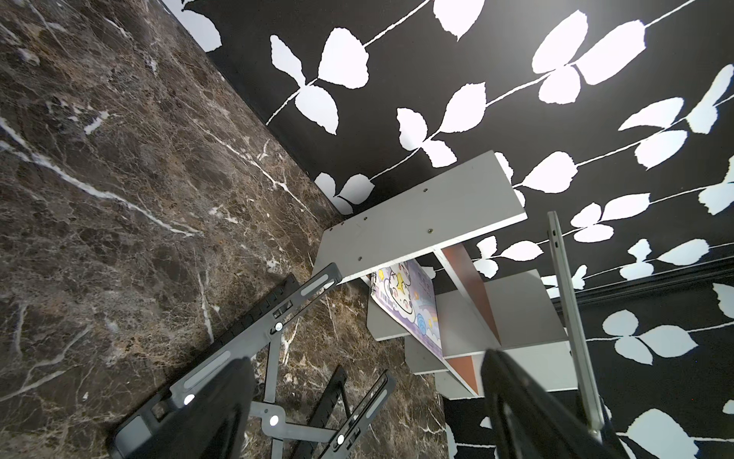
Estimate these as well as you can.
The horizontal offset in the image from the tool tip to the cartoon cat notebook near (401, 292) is 0.079m to the right.
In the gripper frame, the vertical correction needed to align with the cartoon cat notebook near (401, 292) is 0.249m down.
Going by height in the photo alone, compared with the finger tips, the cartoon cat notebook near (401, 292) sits higher.
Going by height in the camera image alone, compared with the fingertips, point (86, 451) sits lower.
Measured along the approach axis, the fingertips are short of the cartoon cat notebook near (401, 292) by 0.324m.
